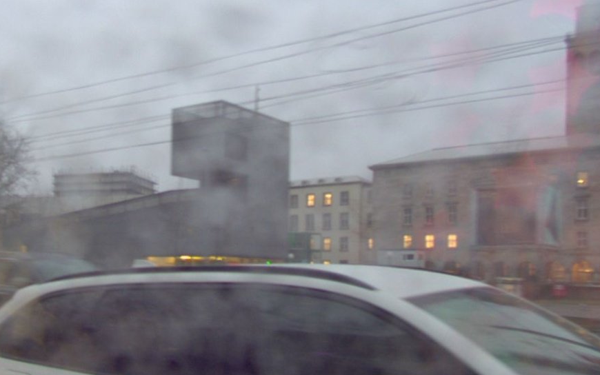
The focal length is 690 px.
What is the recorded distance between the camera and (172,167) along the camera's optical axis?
51229 mm

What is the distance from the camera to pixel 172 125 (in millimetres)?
51486

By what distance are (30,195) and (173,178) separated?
20.8 metres

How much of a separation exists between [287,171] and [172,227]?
1124cm

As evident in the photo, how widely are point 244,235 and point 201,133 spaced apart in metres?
7.97

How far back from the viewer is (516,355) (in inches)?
135

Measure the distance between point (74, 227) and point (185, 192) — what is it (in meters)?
12.4

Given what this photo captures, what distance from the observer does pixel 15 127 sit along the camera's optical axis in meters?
16.7

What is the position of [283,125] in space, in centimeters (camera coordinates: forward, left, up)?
(5697, 146, 488)

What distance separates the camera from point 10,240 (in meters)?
60.5

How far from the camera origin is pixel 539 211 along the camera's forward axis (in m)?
59.6

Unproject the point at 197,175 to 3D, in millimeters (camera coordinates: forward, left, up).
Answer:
(50269, 7504, 893)

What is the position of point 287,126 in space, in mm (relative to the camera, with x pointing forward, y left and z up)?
(57362, 1167, 4770)

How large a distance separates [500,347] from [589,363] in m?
0.36

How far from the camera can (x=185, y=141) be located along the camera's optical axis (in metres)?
51.0

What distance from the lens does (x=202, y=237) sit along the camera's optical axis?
162 feet

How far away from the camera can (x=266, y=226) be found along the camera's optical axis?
53.8m

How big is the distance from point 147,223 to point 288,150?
13.1 metres
